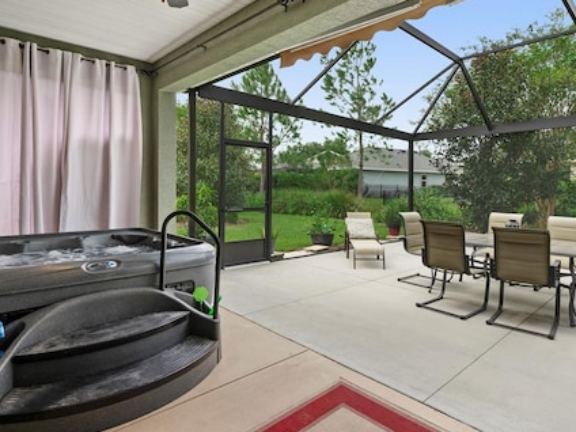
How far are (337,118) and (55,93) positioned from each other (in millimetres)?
4439

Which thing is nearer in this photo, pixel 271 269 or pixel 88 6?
pixel 88 6

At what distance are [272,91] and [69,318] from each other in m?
5.33

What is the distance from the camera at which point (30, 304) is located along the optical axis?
2309 mm

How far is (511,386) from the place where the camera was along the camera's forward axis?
2232mm

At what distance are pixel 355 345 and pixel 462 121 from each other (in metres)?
6.40

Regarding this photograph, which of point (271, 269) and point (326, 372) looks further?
point (271, 269)

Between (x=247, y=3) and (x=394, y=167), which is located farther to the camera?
(x=394, y=167)

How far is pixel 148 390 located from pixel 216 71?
333 cm

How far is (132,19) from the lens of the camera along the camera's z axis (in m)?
3.63

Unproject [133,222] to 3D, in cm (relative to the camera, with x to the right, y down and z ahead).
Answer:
(-190, 6, 469)

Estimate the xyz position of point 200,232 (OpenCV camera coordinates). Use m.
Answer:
(-1.33, 0.25, 5.78)

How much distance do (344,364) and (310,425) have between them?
2.33 ft

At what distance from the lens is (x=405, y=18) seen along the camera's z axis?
258 centimetres

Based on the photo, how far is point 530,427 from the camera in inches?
72.5

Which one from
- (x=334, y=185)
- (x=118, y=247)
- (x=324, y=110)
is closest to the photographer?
(x=118, y=247)

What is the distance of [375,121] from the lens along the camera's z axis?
7530 millimetres

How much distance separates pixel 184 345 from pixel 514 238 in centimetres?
298

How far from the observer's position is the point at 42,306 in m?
2.34

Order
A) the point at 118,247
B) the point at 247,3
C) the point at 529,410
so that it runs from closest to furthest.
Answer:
the point at 529,410 → the point at 247,3 → the point at 118,247

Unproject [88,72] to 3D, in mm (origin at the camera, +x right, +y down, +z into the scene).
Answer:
(-2321, -1707, 4377)

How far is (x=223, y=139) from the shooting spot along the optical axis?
5541mm

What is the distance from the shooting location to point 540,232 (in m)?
3.01
